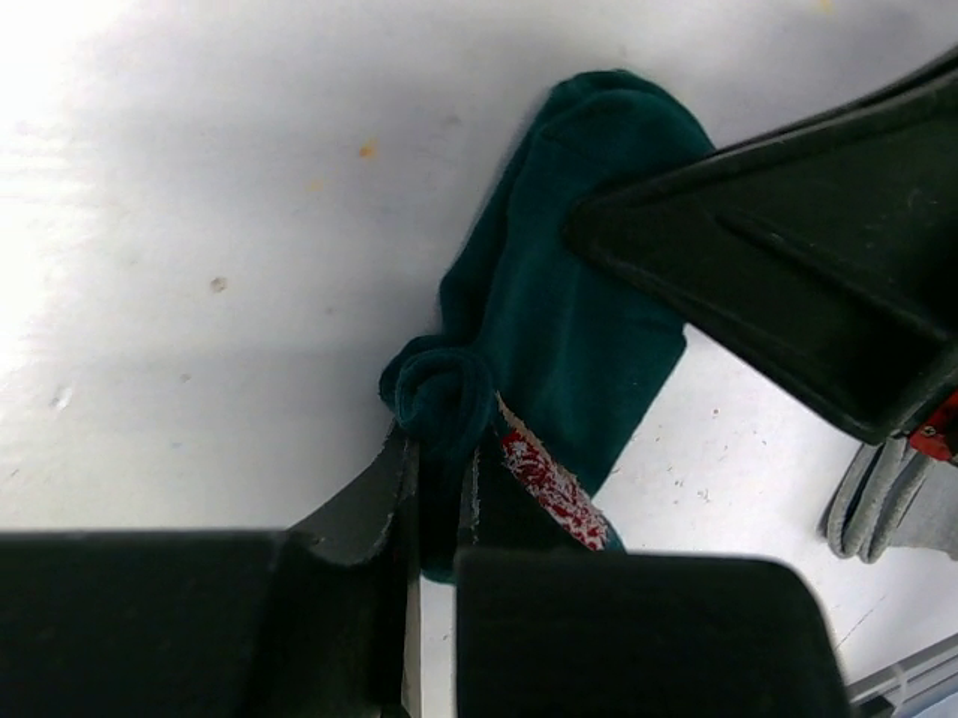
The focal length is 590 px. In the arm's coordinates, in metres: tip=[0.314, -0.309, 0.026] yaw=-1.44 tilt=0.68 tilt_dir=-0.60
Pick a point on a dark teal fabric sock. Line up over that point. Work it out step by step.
Dark teal fabric sock: pixel (550, 335)
Spot straight below the gripper: (427, 406)
Gap right in the image ~ 0.028 m
Gap up in the image ~ 0.022 m
Image right, in the arm's axes = (cos(yaw), sin(yaw)) = (cos(-1.44), sin(-1.44)) = (0.130, -0.991)
Image up, in the arm's axes = (-sin(yaw), cos(yaw)) = (0.991, 0.130)
Move = gap right * image right + gap up * image up = 0.028 * (0.130, -0.991) + 0.022 * (0.991, 0.130) = (0.025, -0.025) m
Target = tip + move = (0.314, -0.309) + (0.025, -0.025) = (0.339, -0.334) m
Distance to move = sqrt(0.025**2 + (-0.025)**2) = 0.035 m
Already lined up (within 0.02 m)? 0.035 >= 0.02, so no
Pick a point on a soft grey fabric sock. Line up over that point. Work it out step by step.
Soft grey fabric sock: pixel (895, 497)
Spot straight below the gripper: (427, 406)
Gap right in the image ~ 0.245 m
Gap up in the image ~ -0.099 m
Image right, in the arm's axes = (cos(yaw), sin(yaw)) = (cos(-1.44), sin(-1.44)) = (0.130, -0.991)
Image up, in the arm's axes = (-sin(yaw), cos(yaw)) = (0.991, 0.130)
Move = gap right * image right + gap up * image up = 0.245 * (0.130, -0.991) + (-0.099) * (0.991, 0.130) = (-0.066, -0.256) m
Target = tip + move = (0.314, -0.309) + (-0.066, -0.256) = (0.248, -0.565) m
Distance to move = sqrt((-0.066)**2 + (-0.256)**2) = 0.264 m
Already lined up (within 0.02 m)? 0.264 >= 0.02, so no
